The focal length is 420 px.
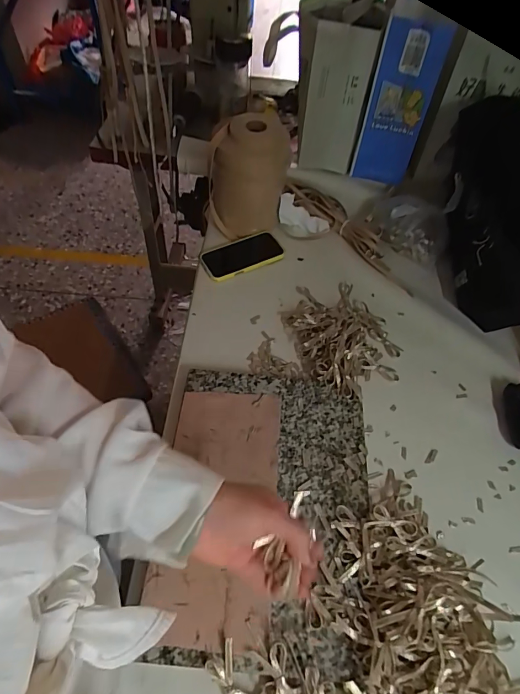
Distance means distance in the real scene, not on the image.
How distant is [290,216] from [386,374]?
403 millimetres

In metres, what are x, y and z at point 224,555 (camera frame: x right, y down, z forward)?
(-0.031, 0.184, 0.368)

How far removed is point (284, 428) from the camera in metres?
0.624

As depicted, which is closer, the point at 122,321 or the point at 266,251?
the point at 266,251

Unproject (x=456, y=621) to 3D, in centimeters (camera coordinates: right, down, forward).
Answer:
(23.3, 32.5, 49.3)

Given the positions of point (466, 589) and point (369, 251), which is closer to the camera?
point (466, 589)

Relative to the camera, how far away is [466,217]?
0.786 metres

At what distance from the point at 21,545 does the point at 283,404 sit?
1.539 ft

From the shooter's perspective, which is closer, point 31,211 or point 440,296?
point 440,296

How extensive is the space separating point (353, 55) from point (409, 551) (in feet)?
2.513

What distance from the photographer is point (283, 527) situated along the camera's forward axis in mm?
340

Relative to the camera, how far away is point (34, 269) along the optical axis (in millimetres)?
1873

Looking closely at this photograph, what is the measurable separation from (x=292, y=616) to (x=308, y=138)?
2.792ft

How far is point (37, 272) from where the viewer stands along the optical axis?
187.5cm

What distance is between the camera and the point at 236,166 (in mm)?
814

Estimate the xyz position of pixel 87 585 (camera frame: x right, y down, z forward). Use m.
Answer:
(-0.113, 0.156, 0.273)

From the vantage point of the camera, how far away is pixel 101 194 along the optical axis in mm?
2257

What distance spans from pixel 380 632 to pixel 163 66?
1196 millimetres

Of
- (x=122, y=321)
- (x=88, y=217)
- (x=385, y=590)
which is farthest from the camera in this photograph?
(x=88, y=217)

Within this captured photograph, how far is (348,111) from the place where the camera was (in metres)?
0.795

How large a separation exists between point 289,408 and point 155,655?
0.347 meters

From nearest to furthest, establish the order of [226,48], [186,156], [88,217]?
[226,48]
[186,156]
[88,217]

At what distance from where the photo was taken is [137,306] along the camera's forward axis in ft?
5.705
